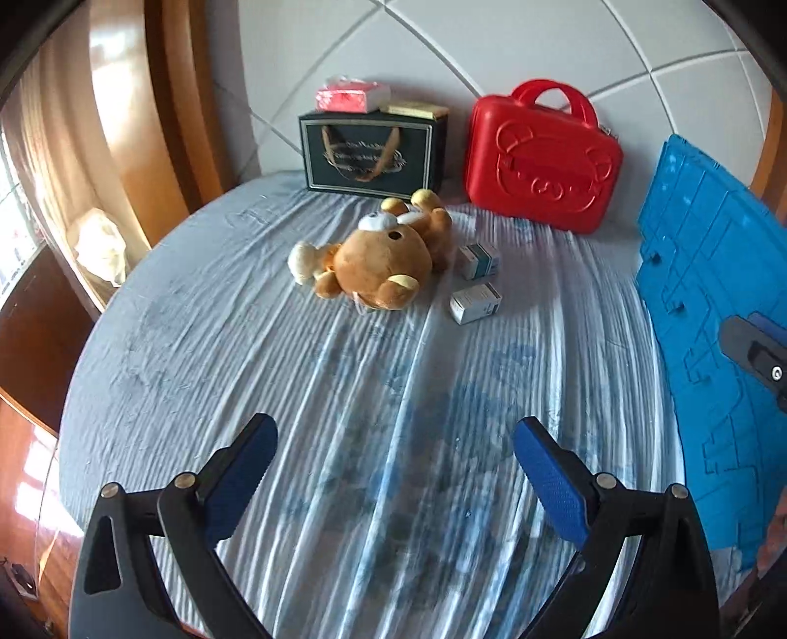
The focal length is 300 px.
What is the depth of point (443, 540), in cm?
21.6
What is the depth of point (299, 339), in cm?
34.5
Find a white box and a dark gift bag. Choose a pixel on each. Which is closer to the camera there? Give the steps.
White box: pixel (479, 300), depth ~ 34.8 cm
Dark gift bag: pixel (375, 154), depth ~ 47.5 cm
Depths: 34.8 < 47.5
Answer: white box
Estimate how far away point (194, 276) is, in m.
0.414
